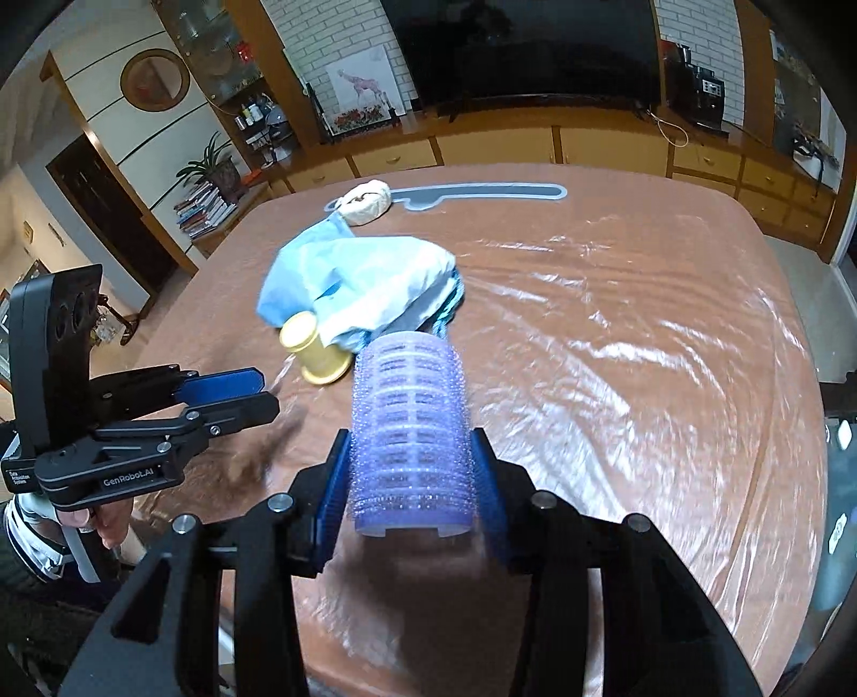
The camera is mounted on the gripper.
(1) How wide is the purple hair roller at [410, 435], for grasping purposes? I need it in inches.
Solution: About 1.6 in
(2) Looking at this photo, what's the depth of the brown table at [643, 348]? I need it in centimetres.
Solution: About 15.3 cm
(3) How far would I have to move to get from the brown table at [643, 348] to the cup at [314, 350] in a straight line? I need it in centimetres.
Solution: About 18.7 cm
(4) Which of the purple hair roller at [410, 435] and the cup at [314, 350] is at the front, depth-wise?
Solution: The purple hair roller
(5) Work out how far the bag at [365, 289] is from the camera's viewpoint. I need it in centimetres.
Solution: About 17.2 cm
